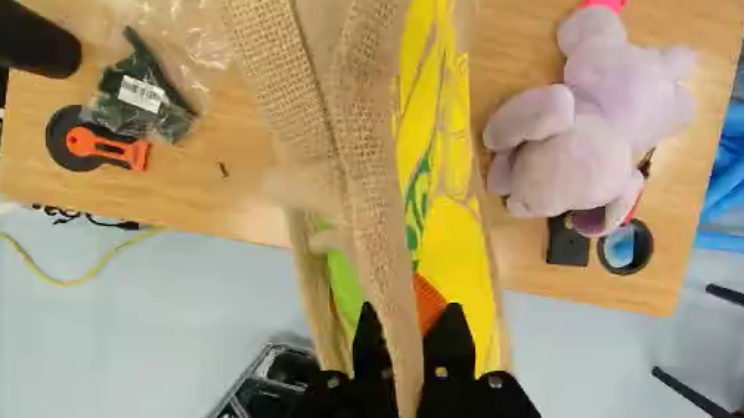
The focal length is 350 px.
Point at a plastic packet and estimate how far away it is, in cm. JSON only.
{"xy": [170, 48], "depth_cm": 48.7}
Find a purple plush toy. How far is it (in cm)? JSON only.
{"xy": [567, 142], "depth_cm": 37.3}
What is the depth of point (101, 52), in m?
0.48
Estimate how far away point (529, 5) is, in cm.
51.6
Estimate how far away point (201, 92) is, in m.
0.50
